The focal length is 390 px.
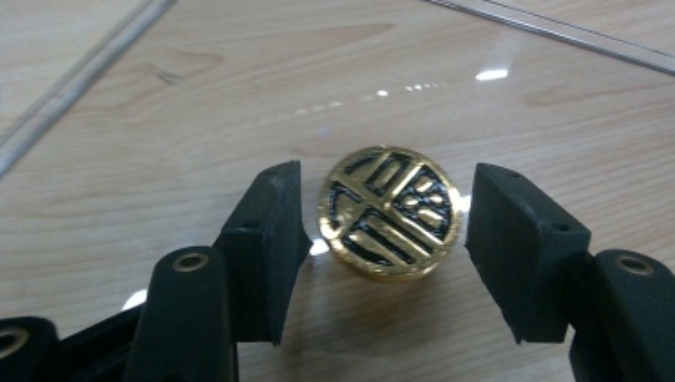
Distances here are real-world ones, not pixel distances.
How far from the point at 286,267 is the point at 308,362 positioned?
0.112 ft

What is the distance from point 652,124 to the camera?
0.14 m

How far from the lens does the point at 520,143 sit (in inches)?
5.48

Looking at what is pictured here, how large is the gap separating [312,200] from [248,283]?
0.183ft

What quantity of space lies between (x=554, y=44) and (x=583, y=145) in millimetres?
53

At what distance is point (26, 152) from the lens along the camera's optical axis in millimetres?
135

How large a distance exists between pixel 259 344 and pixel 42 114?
0.11m

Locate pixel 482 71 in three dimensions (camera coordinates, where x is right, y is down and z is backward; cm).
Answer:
(5.9, -4.8, -15.6)

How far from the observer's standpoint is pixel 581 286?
0.229ft

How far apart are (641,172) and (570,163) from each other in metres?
0.03

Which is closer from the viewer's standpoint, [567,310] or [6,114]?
[567,310]

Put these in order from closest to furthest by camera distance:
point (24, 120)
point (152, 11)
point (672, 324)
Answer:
point (672, 324) → point (24, 120) → point (152, 11)

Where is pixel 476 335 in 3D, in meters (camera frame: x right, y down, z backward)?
(0.039, 0.040, -0.109)

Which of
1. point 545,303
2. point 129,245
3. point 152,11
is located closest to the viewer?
point 545,303

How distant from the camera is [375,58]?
0.16m

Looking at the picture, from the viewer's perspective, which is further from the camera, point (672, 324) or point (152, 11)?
point (152, 11)

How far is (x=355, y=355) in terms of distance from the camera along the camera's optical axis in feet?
0.35

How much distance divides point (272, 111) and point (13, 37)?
0.371 ft

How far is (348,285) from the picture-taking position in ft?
0.38

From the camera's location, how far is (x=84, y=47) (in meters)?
0.16

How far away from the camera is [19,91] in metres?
0.15

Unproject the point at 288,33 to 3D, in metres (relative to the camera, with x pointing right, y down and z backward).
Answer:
(-0.020, -0.066, -0.164)

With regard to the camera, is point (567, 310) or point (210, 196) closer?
point (567, 310)
